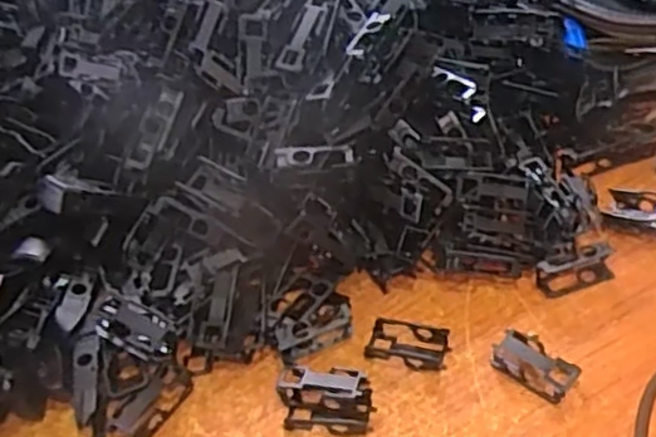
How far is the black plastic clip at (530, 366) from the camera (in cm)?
36.4
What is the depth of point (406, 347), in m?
0.376
